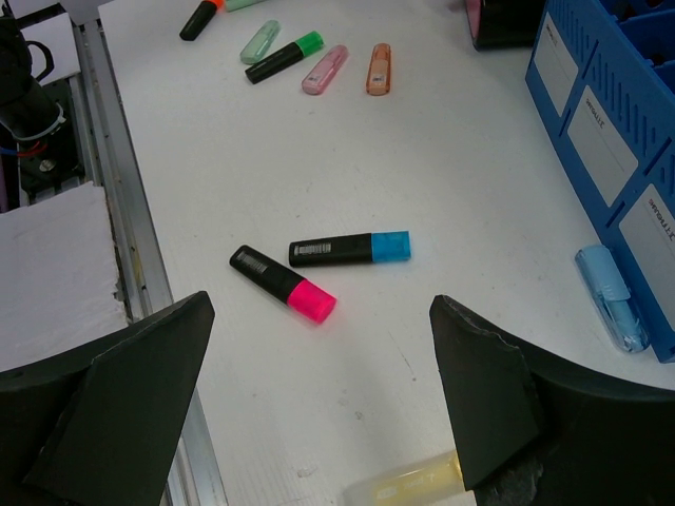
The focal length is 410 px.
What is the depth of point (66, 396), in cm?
7.1
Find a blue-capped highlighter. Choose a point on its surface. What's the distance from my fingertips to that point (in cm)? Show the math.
Where the fingertips would meet: at (320, 305), depth ≈ 14.9 cm
Blue-capped highlighter: at (605, 284), depth ≈ 30.8 cm
Forward = object depth − fingertip depth = 30.8 − 14.9 = 15.9 cm
Right of the fingertips ≈ 20.8 cm
Down from the fingertips ≈ 0.2 cm
Distance = √(forward² + right² + down²) = √(15.9² + 20.8² + 0.2²) = 26.2 cm
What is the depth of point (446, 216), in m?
0.37
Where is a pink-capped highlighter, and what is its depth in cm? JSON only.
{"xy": [322, 74], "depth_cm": 48.3}
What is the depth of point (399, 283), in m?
0.34
